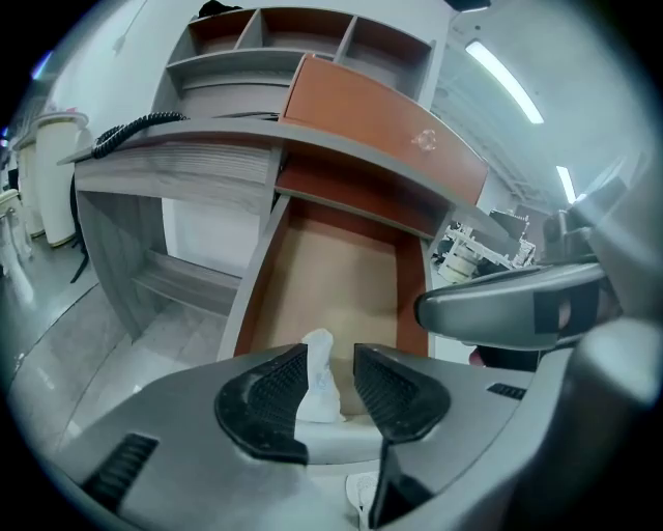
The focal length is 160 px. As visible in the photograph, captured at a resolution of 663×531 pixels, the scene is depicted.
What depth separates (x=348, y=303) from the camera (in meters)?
0.193

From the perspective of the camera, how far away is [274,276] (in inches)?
7.17

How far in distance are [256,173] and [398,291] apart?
23.4 centimetres

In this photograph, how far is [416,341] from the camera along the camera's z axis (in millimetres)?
156

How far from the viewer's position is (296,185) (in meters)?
0.157

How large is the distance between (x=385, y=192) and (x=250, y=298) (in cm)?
19.0

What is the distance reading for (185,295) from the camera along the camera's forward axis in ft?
1.448

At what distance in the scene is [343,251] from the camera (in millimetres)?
220

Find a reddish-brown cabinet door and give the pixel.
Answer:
(383, 126)

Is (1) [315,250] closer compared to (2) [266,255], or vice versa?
(2) [266,255]

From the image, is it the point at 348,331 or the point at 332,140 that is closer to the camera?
the point at 332,140

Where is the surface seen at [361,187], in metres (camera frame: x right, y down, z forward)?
(0.036, -0.094, 0.173)

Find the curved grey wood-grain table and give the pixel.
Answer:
(188, 166)

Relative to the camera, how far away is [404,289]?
0.663 ft

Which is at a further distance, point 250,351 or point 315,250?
point 315,250

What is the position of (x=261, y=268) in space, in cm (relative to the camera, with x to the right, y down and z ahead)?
(-6.2, 0.2, 13.4)

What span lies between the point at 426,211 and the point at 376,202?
7.8 cm

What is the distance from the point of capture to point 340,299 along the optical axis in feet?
0.632

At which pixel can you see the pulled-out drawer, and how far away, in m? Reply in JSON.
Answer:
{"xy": [337, 275], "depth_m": 0.204}

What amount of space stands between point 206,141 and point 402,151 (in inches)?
8.11

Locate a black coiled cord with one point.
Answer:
[134, 130]
